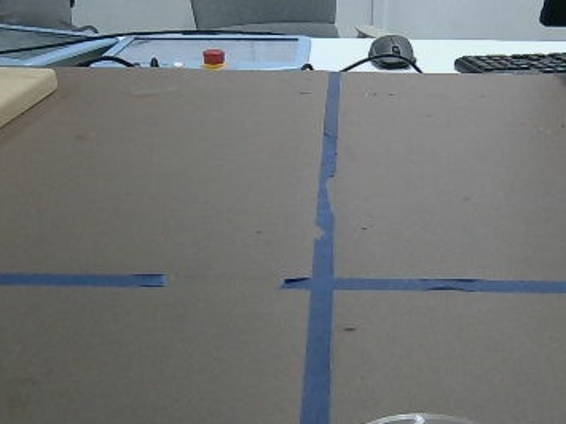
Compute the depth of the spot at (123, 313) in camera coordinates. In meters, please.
About 0.315 meters.
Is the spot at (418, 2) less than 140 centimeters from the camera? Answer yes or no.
No.
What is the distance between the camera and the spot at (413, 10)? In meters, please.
The camera is 2.545 meters from the spot at (413, 10).
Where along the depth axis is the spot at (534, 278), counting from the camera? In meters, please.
About 0.338 meters from the camera.
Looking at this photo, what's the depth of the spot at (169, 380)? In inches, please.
Close to 10.7 inches.
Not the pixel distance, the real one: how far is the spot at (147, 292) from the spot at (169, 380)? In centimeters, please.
6.7 centimeters or so.
